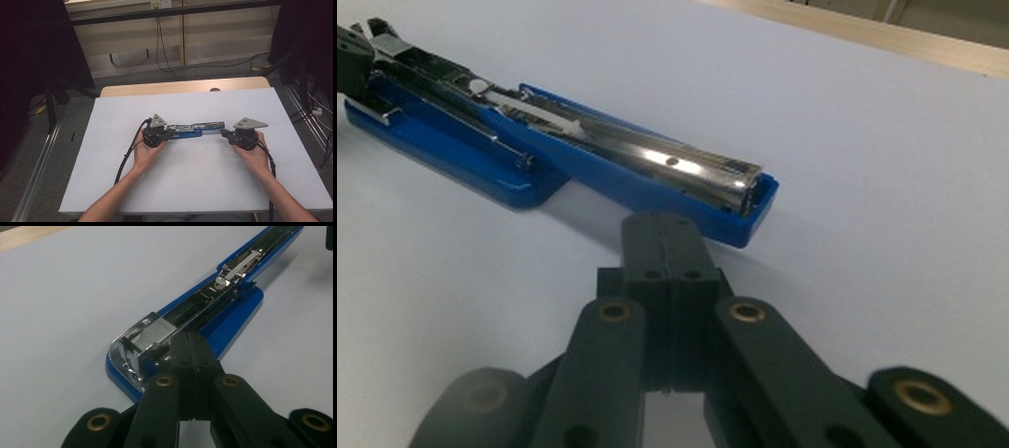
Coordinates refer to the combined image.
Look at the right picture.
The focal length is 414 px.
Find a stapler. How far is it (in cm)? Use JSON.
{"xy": [596, 154], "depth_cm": 14.6}
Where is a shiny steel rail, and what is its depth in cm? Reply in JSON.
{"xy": [690, 164], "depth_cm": 12.9}
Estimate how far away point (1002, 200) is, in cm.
16.8
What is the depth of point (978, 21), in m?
1.047
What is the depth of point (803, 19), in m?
0.342
